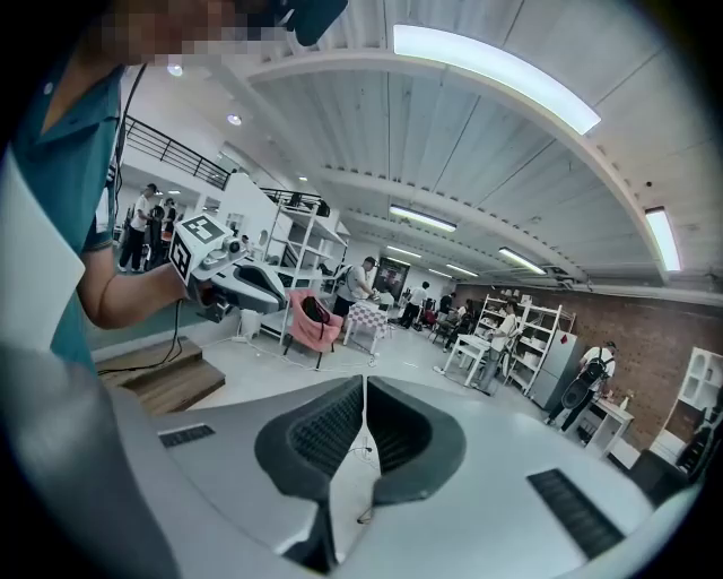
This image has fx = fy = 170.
depth check: the spot at column 446, row 152 beyond the spot at column 389, row 270? Write 1 for yes and 0 for no. -> 0
I want to know how far the spot at column 225, row 212 is from the spot at column 400, row 199. Report lengths in feet. Digits only. -> 24.5
What is the depth value of the spot at column 400, row 199 in feet? Digits only. -> 10.6
For this image, is the spot at column 254, row 379 less than 2.5 feet away from the camera? Write 1 for yes and 0 for no. -> 0
How far is the spot at column 225, row 212 from me, looking through this camera in feet? Digits only. -> 19.1
In this image, is the spot at column 267, row 387 over 10 feet away from the camera? Write 1 for yes and 0 for no. -> 0
does the spot at column 498, row 181 sit further than 3 feet away from the lens
Write 1 for yes and 0 for no. -> 1
